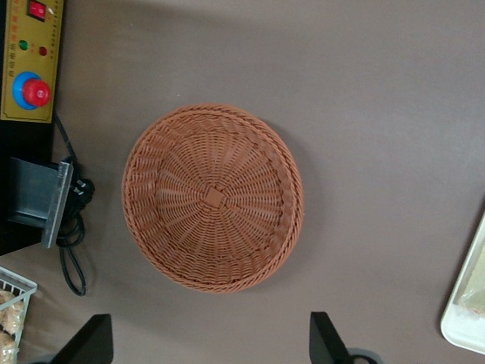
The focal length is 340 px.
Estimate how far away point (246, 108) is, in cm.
53.5
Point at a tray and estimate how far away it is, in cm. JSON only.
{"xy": [474, 332], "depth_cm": 52.3}
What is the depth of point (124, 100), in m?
0.574
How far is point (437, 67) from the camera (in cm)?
47.3
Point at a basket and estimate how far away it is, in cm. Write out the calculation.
Pixel: (213, 192)
Opposite edges: (213, 104), (213, 292)
Span in the image = 292 − 104 = 188 px
Physical span ≈ 29.0 cm
Distance = focal length × physical span ÷ span in the image = 340 × 29.0 ÷ 188 = 52.4 cm
